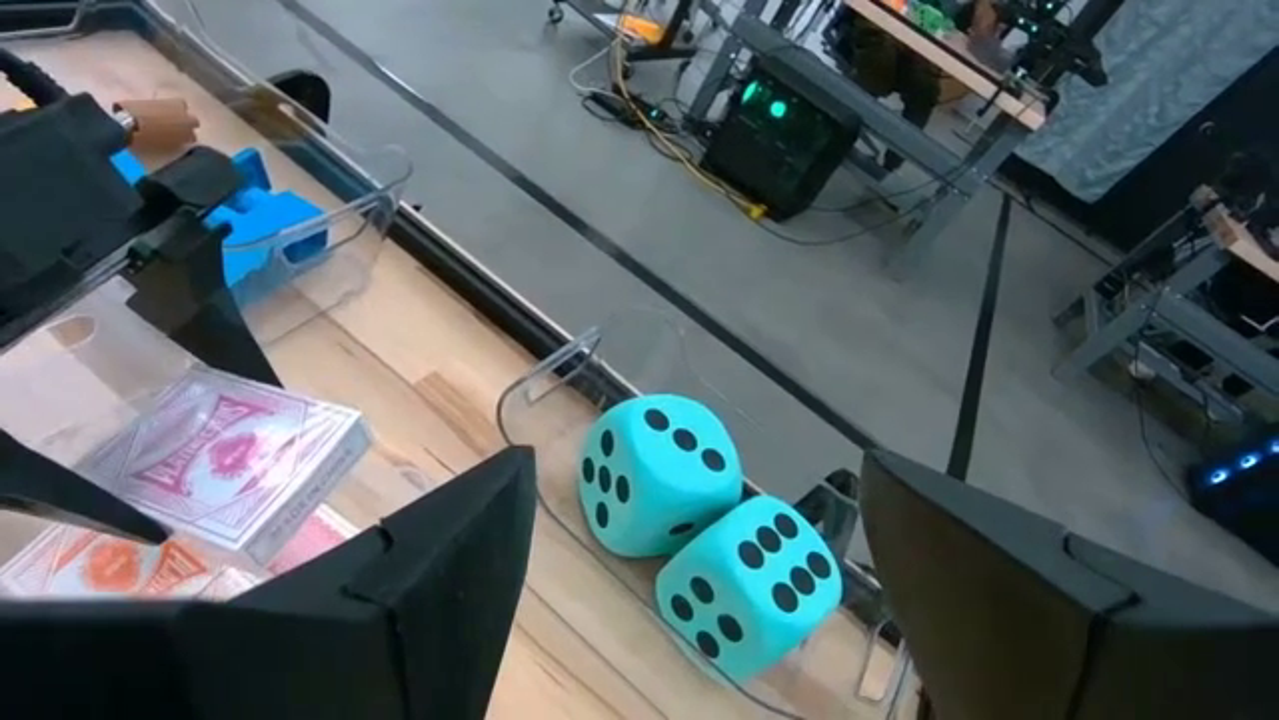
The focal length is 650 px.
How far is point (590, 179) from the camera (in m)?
2.477
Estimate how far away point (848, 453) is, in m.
2.018
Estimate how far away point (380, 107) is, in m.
2.228
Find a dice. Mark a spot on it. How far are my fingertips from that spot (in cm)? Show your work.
Where the fingertips would meet: at (701, 472), depth ≈ 10.9 cm
Dice: at (660, 483), depth ≈ 38.0 cm
Forward = object depth - fingertip depth = 38.0 - 10.9 = 27.1 cm
Right of the fingertips ≈ 0.2 cm
Down from the fingertips ≈ 5.2 cm
Total distance = √(forward² + right² + down²) = √(27.1² + 0.2² + 5.2²) = 27.6 cm
